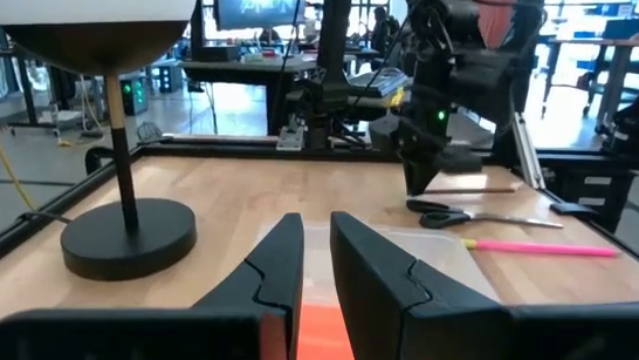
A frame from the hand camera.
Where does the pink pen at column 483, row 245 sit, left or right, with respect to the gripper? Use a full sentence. Relative to the gripper, the pink pen at column 483, row 245 is on the right.
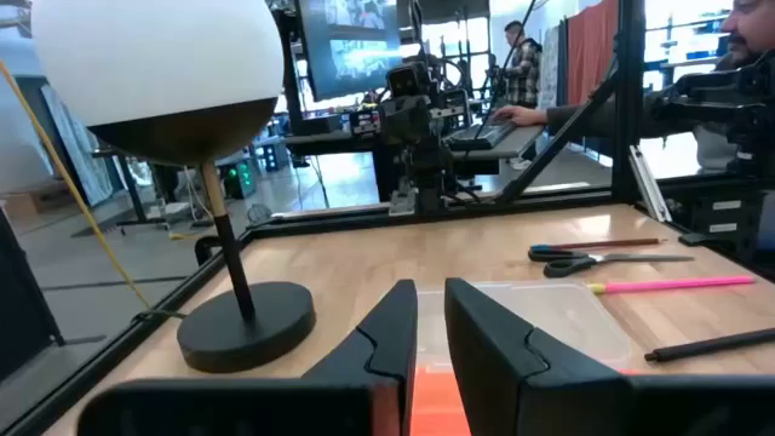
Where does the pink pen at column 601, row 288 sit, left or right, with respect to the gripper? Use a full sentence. Relative to the gripper, the pink pen at column 601, row 288 is on the right.
